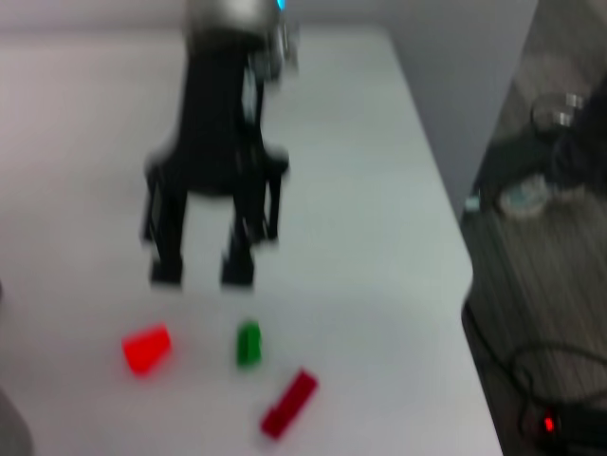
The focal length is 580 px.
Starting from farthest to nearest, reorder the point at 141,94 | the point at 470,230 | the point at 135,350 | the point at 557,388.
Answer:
the point at 470,230
the point at 557,388
the point at 141,94
the point at 135,350

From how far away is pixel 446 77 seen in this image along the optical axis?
78.2 cm

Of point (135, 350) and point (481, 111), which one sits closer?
point (135, 350)

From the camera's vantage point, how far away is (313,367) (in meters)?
0.40

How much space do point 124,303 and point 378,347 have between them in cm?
19.0

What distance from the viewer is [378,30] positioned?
69.4cm

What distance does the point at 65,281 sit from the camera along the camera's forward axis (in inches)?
17.54

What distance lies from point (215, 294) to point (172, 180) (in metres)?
0.15

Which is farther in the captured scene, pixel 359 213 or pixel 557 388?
pixel 557 388

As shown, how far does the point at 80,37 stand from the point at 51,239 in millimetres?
310

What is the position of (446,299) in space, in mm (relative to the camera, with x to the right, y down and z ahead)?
(114, 53, 443)

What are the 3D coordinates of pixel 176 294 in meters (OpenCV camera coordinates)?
(-0.091, 0.049, 0.440)

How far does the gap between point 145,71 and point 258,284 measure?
0.31 metres

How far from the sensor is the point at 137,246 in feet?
1.54

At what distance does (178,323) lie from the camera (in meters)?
0.42

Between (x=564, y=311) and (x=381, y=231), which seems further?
(x=564, y=311)

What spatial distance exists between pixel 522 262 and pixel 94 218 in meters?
1.25

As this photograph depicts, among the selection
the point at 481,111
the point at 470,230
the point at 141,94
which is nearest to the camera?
the point at 141,94

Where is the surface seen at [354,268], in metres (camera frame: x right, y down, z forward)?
(0.045, 0.030, 0.460)

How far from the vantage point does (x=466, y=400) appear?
1.280 feet

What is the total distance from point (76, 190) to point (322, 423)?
0.29 m

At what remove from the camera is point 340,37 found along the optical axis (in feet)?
2.24

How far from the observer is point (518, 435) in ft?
3.95
